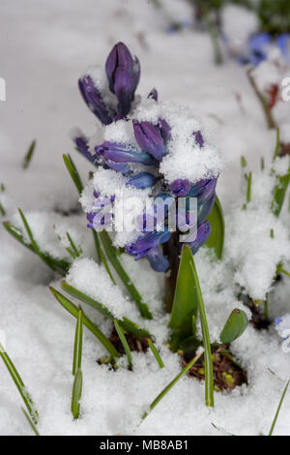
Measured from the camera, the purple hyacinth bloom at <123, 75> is 33.1 cm away.
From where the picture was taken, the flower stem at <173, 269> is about 35.3 cm away.
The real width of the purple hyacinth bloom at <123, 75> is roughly 1.5 cm.
